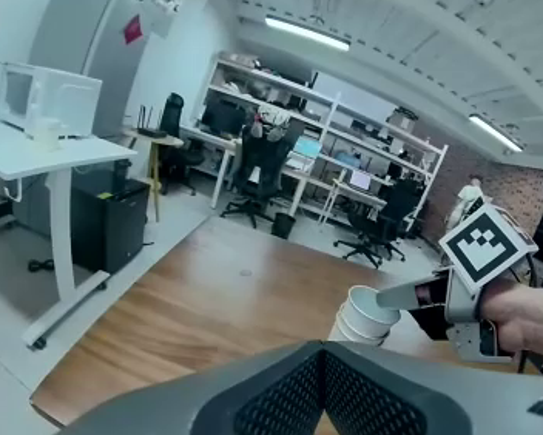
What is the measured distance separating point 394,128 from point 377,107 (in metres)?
1.830

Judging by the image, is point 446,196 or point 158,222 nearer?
point 158,222

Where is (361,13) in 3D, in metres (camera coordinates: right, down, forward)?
(0.993, -2.592, 2.211)

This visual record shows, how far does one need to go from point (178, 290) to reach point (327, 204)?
316.2 centimetres

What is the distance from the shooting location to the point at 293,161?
105.54 inches

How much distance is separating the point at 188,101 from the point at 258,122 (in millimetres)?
1640

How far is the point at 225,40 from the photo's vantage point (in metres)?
3.178

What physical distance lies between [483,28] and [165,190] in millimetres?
3859

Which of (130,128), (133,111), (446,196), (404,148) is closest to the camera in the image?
(130,128)

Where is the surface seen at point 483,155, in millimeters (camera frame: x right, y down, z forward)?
(4331, -1361, 3510)

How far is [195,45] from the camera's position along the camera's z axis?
246.8cm

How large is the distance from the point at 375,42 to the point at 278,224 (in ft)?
9.871

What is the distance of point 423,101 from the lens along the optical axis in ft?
10.677

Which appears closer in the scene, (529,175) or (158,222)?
(158,222)

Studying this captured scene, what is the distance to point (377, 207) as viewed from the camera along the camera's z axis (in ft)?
10.596

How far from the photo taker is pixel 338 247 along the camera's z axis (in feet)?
9.318

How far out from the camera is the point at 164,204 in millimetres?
2438

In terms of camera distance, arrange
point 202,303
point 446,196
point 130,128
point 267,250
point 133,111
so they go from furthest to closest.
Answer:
point 446,196 → point 133,111 → point 130,128 → point 267,250 → point 202,303

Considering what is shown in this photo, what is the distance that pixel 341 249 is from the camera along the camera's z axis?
280.4 centimetres

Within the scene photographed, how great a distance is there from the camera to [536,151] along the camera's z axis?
8.093 feet

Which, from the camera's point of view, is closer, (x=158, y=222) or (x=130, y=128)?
(x=130, y=128)

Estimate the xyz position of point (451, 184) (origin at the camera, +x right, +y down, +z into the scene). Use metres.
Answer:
(4.390, -0.857, 4.644)

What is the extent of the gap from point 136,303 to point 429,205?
658.8 centimetres
